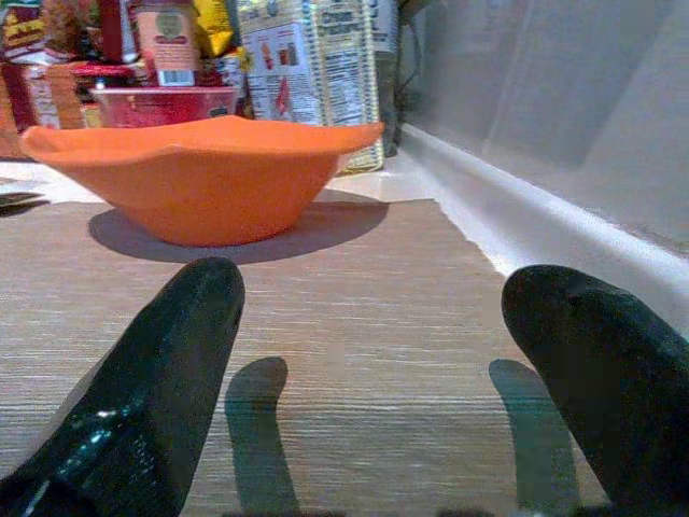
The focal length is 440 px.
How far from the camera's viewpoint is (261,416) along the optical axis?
0.394 ft

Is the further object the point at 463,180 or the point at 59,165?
the point at 463,180

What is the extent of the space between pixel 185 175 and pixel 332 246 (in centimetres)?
8.8

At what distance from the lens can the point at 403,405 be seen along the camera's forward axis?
0.120 metres

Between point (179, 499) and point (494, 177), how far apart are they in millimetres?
247

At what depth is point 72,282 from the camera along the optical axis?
0.195 metres

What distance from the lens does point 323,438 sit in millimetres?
121

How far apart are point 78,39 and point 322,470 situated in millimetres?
553

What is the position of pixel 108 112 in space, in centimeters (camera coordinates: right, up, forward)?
(-20.3, 12.2, 37.3)

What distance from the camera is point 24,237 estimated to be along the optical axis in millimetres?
257

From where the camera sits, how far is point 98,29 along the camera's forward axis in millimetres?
477

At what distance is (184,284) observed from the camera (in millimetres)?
81

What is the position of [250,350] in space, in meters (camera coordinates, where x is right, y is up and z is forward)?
(-0.031, -0.032, 0.144)

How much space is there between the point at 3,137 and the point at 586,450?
0.656 metres

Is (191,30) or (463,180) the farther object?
(191,30)

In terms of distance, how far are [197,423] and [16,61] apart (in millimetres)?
593

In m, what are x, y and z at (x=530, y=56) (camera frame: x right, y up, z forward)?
(0.099, 0.104, 0.228)

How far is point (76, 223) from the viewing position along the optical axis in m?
0.282

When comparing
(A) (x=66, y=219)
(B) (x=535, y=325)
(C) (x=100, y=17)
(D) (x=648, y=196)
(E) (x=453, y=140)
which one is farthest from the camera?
(C) (x=100, y=17)

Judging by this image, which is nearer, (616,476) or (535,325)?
(616,476)

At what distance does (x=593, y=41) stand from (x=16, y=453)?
0.802 ft

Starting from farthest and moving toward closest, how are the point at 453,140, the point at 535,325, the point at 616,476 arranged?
the point at 453,140
the point at 535,325
the point at 616,476

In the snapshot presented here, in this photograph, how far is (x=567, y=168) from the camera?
19.5cm
